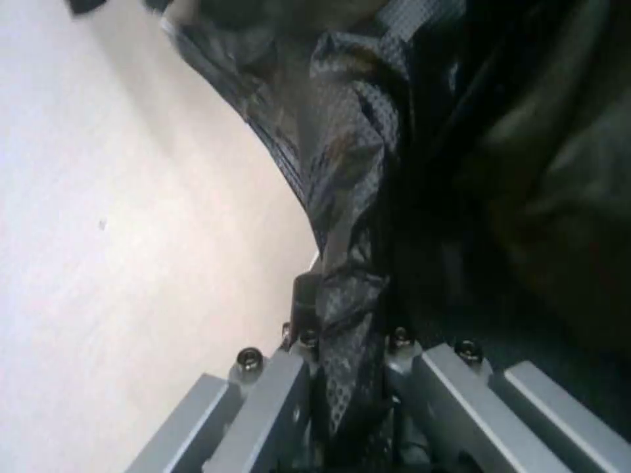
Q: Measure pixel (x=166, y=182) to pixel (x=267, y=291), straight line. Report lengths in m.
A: Close to 0.18 meters.
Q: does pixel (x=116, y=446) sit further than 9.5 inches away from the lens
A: yes
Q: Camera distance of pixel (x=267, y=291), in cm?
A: I'd estimate 45 centimeters.
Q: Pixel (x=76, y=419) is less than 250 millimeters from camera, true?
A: no
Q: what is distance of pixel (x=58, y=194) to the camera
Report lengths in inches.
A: Looks like 12 inches.
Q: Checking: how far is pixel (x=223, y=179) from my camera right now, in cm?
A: 37 centimeters or so.
